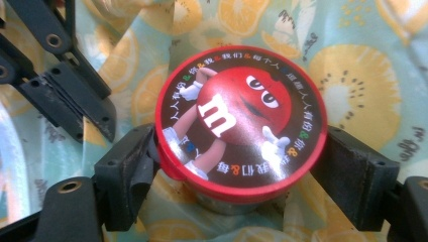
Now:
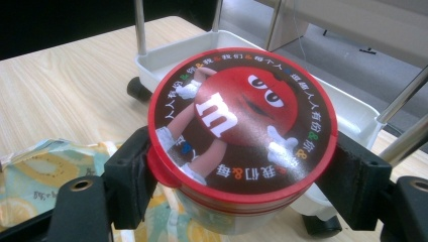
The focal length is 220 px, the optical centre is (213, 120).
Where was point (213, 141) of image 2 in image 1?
moved
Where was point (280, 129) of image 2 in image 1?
moved
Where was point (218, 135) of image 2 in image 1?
moved
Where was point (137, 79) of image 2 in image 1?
out of view
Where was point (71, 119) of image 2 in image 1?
out of view
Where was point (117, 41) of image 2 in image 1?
out of view
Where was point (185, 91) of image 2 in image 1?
moved
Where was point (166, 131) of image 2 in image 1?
moved
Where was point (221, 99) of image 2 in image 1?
moved
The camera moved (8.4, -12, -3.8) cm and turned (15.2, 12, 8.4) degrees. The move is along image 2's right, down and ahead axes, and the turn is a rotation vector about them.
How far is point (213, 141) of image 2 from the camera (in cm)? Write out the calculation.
Match in image 1: it moved, so can't triangulate
Estimated depth ~ 6.9 cm
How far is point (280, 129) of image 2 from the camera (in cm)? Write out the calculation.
Match in image 1: it moved, so can't triangulate
Estimated depth ~ 7.2 cm
